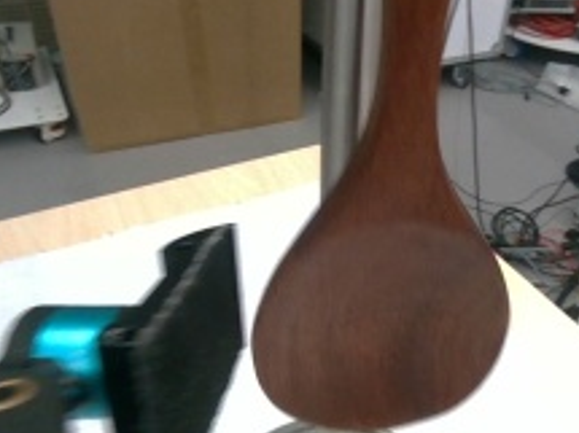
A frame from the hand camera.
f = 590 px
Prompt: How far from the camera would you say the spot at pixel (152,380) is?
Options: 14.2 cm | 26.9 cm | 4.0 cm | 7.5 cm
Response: 7.5 cm

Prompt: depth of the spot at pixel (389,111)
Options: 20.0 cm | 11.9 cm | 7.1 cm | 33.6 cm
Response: 11.9 cm

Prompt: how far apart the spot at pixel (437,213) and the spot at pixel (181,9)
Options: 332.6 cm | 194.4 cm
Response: 194.4 cm

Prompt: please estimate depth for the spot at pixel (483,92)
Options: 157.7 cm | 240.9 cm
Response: 240.9 cm

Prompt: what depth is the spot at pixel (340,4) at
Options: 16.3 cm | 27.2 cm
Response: 16.3 cm

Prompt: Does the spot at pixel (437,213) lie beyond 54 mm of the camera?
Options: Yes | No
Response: Yes

